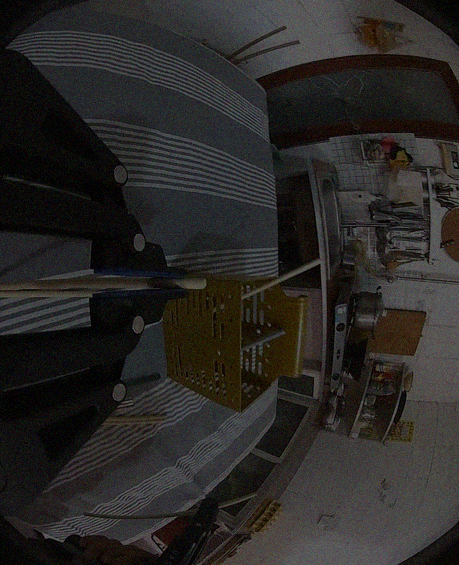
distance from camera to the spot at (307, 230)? Approx. 973 millimeters.
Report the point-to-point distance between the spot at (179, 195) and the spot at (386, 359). Approx. 1979 millimeters.
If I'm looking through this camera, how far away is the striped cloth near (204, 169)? Approx. 306 millimeters.
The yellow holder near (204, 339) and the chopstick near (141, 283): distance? Approx. 141 millimeters.
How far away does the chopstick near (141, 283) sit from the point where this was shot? Approx. 106 millimeters.
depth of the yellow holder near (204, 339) Approx. 232 millimeters.
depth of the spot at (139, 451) Approx. 233 millimeters.
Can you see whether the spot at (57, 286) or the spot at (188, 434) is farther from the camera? The spot at (188, 434).
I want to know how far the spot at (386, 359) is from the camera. Approx. 1445 millimeters.
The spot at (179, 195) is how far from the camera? Approx. 279 millimeters.
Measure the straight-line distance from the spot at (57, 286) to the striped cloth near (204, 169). Approx. 286 millimeters.
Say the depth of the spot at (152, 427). Approx. 257 millimeters.
